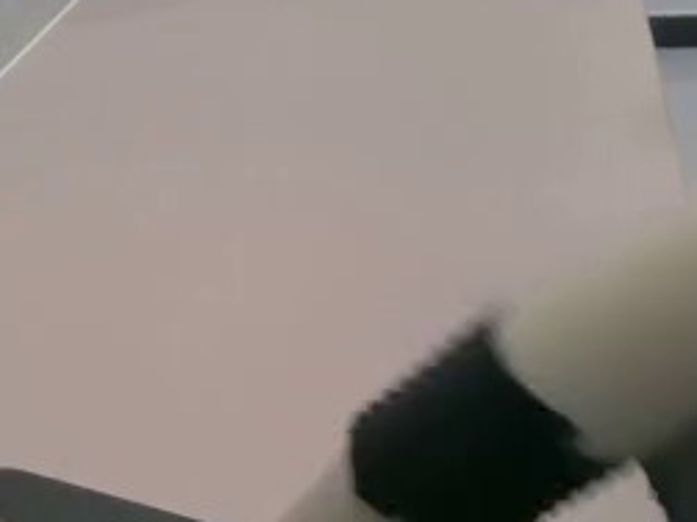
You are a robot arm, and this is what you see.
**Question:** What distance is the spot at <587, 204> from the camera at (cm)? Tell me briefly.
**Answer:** The estimated depth of the spot at <587, 204> from the camera is 63 centimetres.

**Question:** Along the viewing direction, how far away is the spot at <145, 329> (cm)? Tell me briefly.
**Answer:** The spot at <145, 329> lies at roughly 55 centimetres from the camera.

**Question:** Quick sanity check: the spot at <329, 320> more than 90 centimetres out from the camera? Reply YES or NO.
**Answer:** NO

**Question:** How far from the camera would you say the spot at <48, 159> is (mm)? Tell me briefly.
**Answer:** The range from the camera to the spot at <48, 159> is 764 millimetres.

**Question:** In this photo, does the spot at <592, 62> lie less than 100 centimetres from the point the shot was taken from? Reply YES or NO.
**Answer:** YES

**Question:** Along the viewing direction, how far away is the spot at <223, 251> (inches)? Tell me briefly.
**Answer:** The distance from the camera to the spot at <223, 251> is 24 inches.

